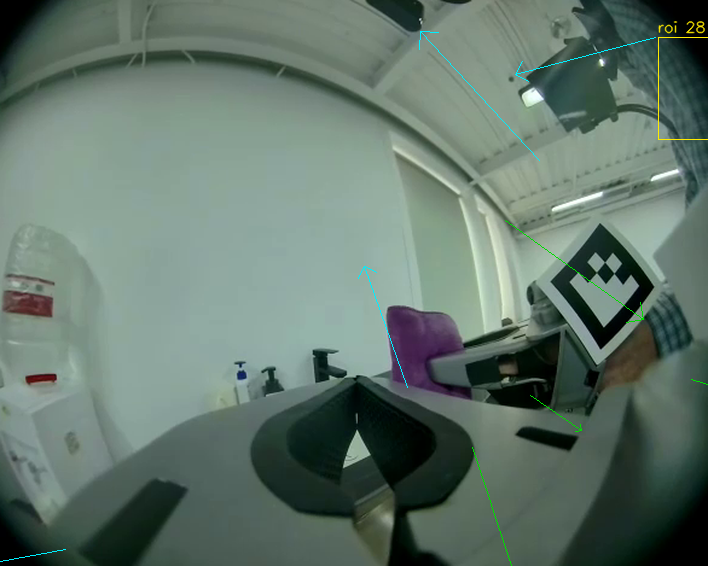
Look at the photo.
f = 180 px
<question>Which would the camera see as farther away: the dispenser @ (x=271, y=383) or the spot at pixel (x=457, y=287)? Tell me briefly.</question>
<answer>The spot at pixel (x=457, y=287) is the more distant one.</answer>
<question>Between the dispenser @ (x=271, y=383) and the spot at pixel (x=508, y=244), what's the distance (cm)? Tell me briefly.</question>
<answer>The distance is about 350.0 cm.</answer>
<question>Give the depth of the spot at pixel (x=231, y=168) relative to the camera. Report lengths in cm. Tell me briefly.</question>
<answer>It's about 60.2 cm away.</answer>
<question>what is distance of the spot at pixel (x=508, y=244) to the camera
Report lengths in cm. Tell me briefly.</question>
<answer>About 243.9 cm from the camera.</answer>
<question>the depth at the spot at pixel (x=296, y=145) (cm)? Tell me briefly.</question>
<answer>It's about 76.7 cm away.</answer>
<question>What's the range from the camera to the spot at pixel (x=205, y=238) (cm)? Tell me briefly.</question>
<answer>Around 53.7 cm.</answer>
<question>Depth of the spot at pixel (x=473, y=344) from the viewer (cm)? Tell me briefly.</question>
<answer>That's 17.6 cm.</answer>
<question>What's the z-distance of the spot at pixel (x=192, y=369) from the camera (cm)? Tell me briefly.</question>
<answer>Somewhere near 45.0 cm.</answer>
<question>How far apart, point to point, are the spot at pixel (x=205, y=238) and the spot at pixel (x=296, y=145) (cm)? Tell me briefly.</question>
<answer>Roughly 63.0 cm.</answer>
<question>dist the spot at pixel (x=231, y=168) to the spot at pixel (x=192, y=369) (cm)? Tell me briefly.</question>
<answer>approx 79.4 cm</answer>
